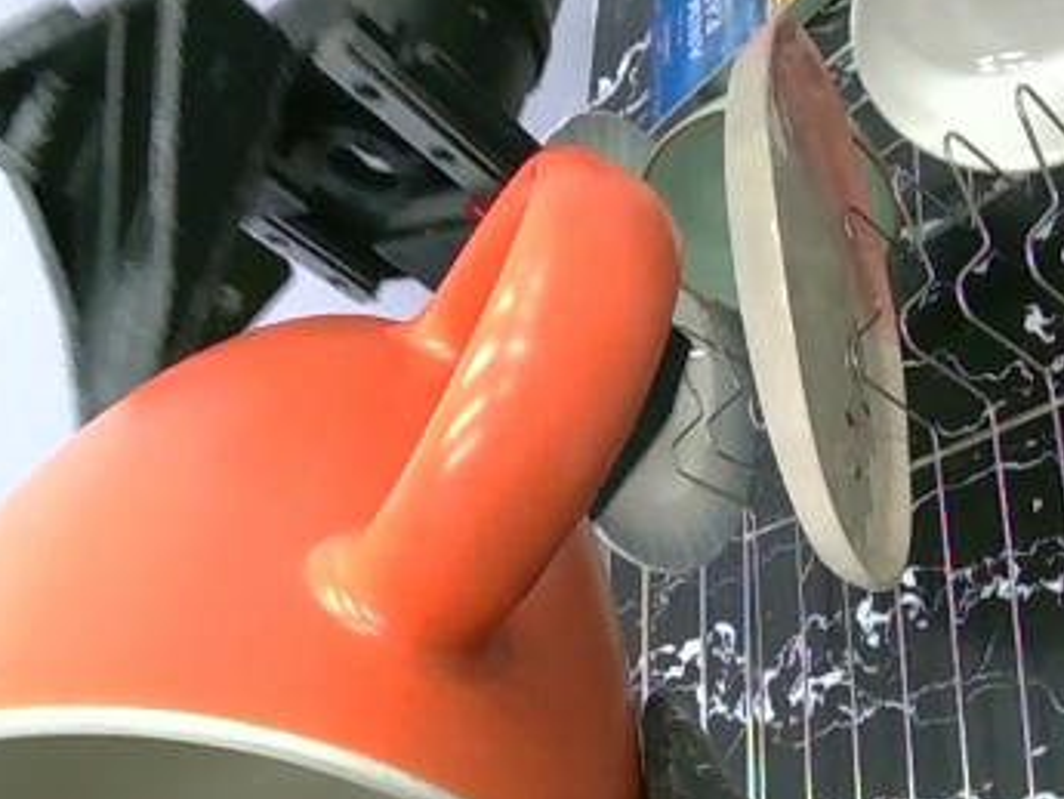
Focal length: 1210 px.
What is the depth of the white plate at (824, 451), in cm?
40.0
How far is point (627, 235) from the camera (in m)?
0.088
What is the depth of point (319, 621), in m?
0.092
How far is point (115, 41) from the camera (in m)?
0.196
